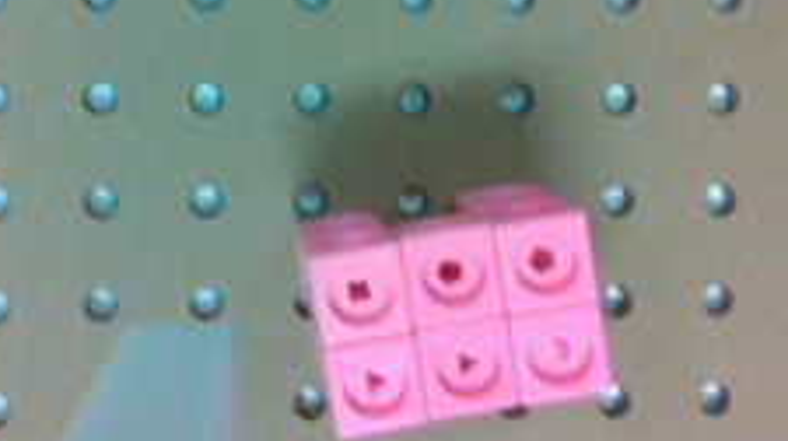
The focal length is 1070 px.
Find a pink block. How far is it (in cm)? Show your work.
Location: (467, 369)
Opposite edges: (422, 376), (511, 361)
Size in pixels = √((511 − 422)² + (376 − 361)²) = 90 px
True size ≈ 1.9 cm
Depth = focal length × true size ÷ size in pixels = 1070 × 1.9 ÷ 90 = 22.6 cm
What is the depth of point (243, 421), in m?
0.26
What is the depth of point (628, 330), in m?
0.27
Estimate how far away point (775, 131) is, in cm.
26.6
